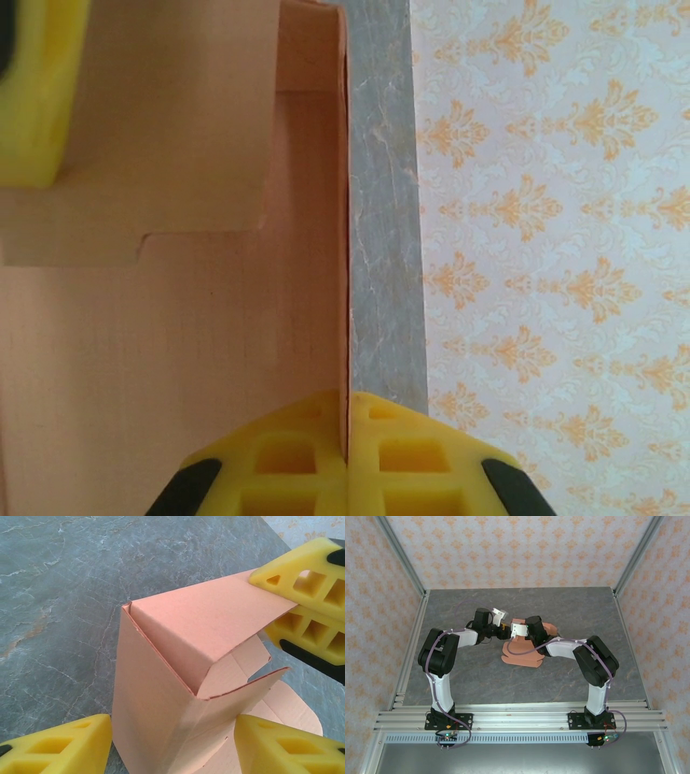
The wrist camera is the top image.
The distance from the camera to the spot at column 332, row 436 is 0.071 m.
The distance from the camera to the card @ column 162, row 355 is 0.114 m.
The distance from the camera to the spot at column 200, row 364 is 0.114 m.
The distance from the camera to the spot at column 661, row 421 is 0.365 m.
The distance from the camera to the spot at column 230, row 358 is 0.114 m.
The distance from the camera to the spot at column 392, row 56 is 0.344 m.
